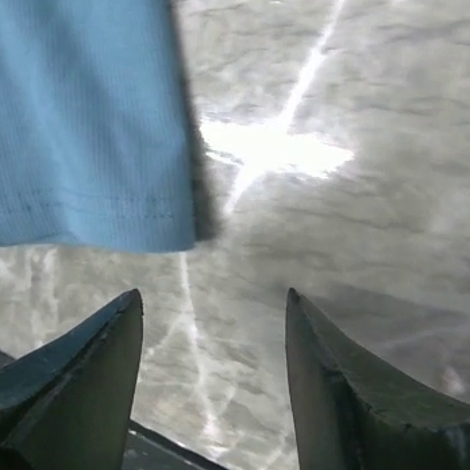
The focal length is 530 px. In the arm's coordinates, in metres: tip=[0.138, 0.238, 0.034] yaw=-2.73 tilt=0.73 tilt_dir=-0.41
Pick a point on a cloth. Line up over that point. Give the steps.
Cloth: at (20, 87)
Where the gripper would land: (257, 272)
Error right in the picture ≈ -0.090 m
Error up in the picture ≈ 0.054 m
Picture right, in the arm's axes = (cos(yaw), sin(yaw)) = (cos(-2.73), sin(-2.73)) = (-0.916, -0.400)
Picture up, in the arm's axes = (-sin(yaw), cos(yaw)) = (0.400, -0.916)
Move = error right · picture right + error up · picture up = -0.090 · (-0.916, -0.400) + 0.054 · (0.400, -0.916) = (0.104, -0.013) m
Goal = tip + move = (0.138, 0.238) + (0.104, -0.013) = (0.242, 0.225) m
Distance to move = √(0.104² + (-0.013)²) = 0.105 m
Lined up already (within 0.02 m)? 0.105 ≥ 0.02, so no
